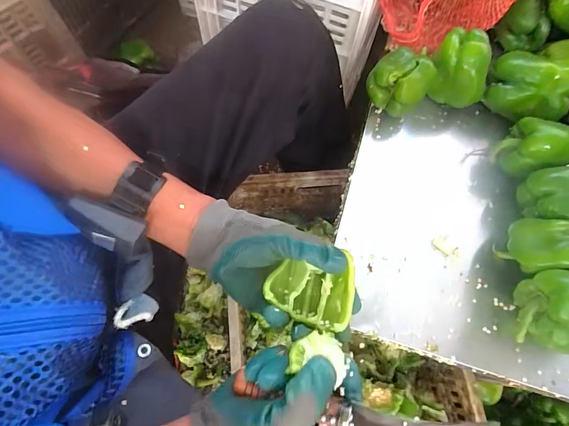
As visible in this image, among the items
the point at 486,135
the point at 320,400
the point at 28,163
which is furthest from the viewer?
the point at 486,135

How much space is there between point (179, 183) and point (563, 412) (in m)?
0.779

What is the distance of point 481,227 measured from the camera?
1.531 ft

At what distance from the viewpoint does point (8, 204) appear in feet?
0.809

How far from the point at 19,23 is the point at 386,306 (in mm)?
869

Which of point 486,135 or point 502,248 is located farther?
point 486,135

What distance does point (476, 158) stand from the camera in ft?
1.666

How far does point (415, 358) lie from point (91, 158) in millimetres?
587

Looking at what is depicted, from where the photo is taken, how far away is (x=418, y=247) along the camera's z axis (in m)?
0.444

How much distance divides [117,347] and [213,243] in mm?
141

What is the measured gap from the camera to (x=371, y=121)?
1.681 feet

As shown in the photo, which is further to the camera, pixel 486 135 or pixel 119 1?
pixel 119 1

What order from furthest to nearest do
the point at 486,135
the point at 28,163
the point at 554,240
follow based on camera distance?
the point at 486,135, the point at 554,240, the point at 28,163

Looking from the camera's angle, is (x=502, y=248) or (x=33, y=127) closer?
(x=33, y=127)

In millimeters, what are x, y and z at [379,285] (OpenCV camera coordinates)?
(117, 89, 422)

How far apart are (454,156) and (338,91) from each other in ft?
0.662

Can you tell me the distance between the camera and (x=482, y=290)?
1.405 feet

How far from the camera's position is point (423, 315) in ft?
1.352

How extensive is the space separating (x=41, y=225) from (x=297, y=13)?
0.339m

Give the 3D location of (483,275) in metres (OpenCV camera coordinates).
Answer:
(0.255, 0.080, 0.437)

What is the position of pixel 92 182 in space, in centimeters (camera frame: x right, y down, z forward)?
(-18.1, -2.9, 32.1)

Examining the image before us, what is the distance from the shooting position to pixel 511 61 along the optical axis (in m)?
0.473

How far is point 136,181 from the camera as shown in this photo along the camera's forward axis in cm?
32.3
